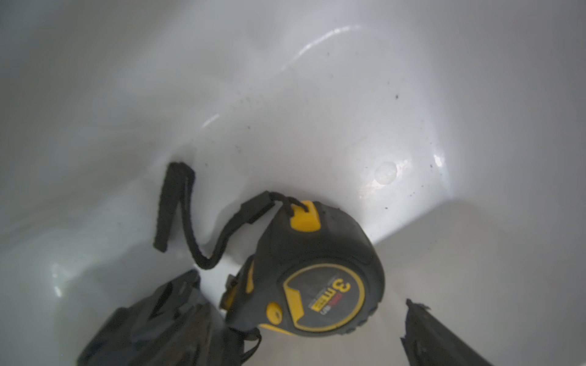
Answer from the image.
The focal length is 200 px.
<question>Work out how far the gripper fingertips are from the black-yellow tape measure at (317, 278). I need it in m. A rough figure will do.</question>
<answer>0.02 m</answer>
